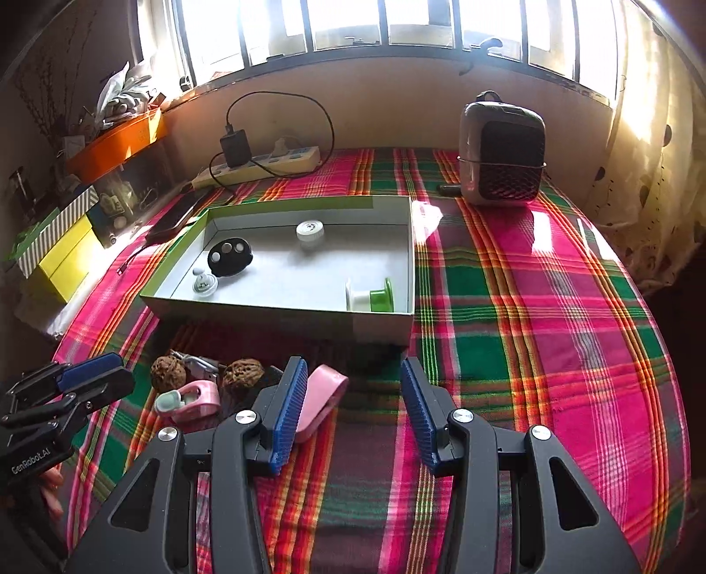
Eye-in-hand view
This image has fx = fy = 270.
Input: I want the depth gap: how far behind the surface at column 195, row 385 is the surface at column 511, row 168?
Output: 9.6 cm.
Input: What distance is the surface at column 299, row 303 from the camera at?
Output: 21.9 cm.
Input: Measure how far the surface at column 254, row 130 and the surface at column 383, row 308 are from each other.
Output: 51.7 cm.
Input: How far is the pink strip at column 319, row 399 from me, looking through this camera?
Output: 14.0 cm.
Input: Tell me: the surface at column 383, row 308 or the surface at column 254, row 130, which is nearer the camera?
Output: The surface at column 383, row 308.
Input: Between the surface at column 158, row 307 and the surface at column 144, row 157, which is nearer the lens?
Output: The surface at column 158, row 307.
